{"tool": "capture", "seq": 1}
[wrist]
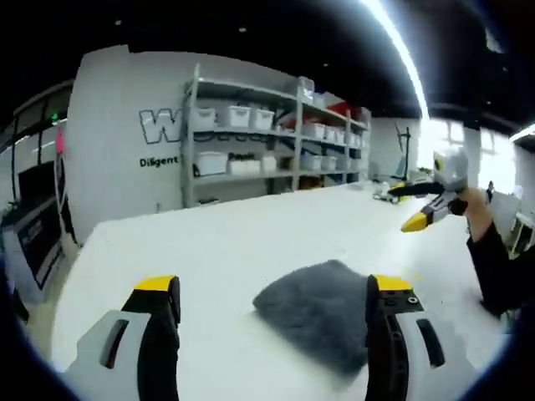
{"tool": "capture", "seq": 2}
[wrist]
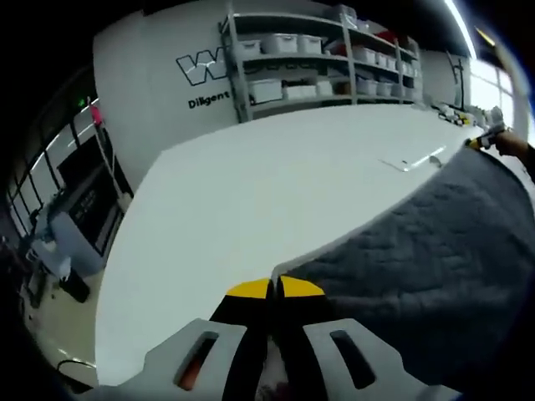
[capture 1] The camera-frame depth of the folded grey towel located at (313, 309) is 7.6 in.
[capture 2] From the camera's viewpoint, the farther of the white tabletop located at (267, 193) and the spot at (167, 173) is the spot at (167, 173).
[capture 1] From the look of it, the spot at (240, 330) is 8.2 in from the camera.
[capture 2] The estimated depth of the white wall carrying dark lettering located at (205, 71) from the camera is 66.9 in.
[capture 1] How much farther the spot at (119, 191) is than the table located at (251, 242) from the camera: 45.0 in.
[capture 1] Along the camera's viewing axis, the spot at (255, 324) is 8.8 in out.
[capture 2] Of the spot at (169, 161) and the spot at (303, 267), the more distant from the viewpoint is the spot at (169, 161).
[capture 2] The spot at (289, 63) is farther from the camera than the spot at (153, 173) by 63.9 in.
